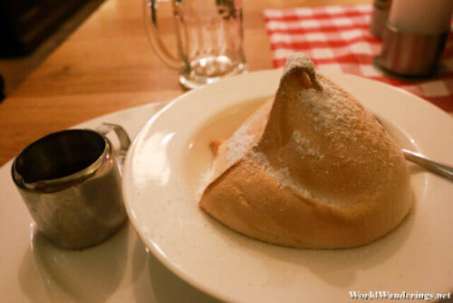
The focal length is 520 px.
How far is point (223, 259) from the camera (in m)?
0.328
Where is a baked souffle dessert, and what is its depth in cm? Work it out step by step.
Location: (310, 168)
Opposite edges: (216, 162), (408, 175)
Size in the image = sqrt((408 - 216)**2 + (175 - 162)**2) = 192 px
True size ~ 13.0 cm
Depth = focal length * true size / size in the image = 520 * 13.0 / 192 = 35.2 cm
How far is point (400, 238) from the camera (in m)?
0.336
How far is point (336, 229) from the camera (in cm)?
33.0
